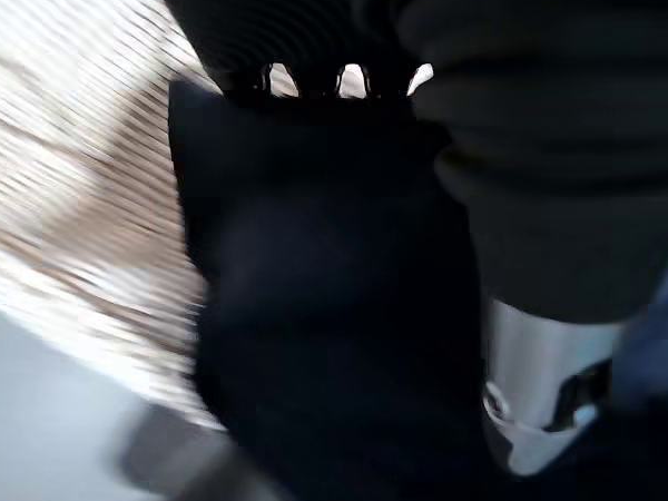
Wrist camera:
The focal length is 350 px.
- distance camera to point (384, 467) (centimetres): 12.1
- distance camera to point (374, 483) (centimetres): 12.2
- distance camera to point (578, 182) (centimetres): 5.5
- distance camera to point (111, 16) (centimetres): 19.5
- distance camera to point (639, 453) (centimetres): 12.7
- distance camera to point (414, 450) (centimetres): 11.9
